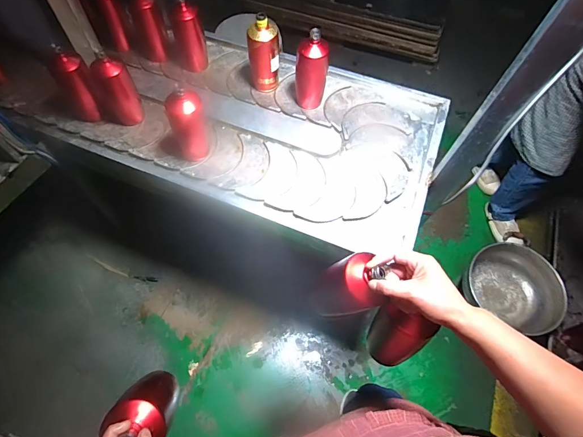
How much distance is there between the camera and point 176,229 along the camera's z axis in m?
1.464

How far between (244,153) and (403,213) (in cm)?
42.3

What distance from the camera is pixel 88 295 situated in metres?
1.425

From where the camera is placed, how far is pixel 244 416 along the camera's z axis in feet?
4.107

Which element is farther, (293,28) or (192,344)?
(293,28)

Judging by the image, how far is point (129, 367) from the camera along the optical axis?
131.1 cm

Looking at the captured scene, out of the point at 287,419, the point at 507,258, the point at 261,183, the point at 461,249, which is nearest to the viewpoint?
the point at 261,183

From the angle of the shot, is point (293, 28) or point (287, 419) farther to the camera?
point (293, 28)

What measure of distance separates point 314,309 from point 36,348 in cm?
111.8

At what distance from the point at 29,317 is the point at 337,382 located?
1.263 meters

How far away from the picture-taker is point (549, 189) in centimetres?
159.6

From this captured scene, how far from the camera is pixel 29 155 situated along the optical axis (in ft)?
3.053

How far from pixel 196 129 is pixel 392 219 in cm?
50.1

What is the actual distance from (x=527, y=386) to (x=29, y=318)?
1.690m

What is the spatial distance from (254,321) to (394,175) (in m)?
0.825

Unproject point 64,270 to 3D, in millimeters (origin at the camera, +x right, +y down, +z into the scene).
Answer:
(-967, 221, 1464)

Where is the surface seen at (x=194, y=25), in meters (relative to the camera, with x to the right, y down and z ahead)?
(-0.266, -0.523, 0.936)

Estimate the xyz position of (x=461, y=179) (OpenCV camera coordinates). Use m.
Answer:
(0.382, -0.090, 0.808)

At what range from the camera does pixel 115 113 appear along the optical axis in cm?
90.5

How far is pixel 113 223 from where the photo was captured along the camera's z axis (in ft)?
4.739

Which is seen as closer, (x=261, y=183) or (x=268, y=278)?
(x=261, y=183)

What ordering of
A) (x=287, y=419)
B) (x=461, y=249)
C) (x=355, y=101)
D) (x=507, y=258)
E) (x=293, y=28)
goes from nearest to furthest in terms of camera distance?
(x=355, y=101) → (x=287, y=419) → (x=507, y=258) → (x=461, y=249) → (x=293, y=28)

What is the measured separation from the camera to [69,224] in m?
1.465
